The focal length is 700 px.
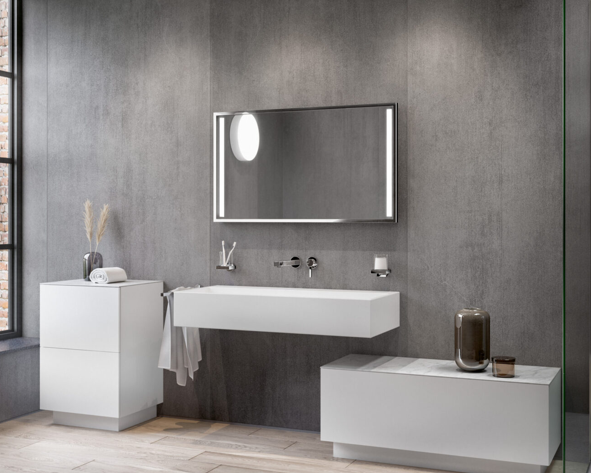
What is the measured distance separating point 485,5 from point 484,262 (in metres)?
1.43

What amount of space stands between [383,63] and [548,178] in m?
1.14

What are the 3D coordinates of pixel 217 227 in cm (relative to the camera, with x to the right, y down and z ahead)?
(-50, -6, 447)

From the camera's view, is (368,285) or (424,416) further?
(368,285)

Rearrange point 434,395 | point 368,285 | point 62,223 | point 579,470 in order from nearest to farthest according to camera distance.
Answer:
point 579,470 → point 434,395 → point 368,285 → point 62,223

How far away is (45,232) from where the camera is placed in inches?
194

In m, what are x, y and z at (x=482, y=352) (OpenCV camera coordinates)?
(0.95, 0.59, 3.56)

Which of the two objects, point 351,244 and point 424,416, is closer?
point 424,416

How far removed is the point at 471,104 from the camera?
3.93 meters

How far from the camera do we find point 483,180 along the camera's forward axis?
3.91 metres

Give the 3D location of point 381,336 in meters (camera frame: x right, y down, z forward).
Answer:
(0.50, 0.59, 4.12)

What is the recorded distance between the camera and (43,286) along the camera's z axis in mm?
4370

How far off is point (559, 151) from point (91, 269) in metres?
2.94

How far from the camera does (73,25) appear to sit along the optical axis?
4826mm

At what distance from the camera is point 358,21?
4.14 meters

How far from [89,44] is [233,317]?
2.25 metres

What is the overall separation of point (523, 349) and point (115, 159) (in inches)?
112

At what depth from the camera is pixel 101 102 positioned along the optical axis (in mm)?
4754

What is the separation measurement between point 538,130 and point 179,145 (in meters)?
2.21

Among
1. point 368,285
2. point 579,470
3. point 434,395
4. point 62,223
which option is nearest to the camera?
point 579,470

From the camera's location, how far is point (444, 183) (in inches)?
157

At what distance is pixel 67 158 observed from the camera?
4.86m
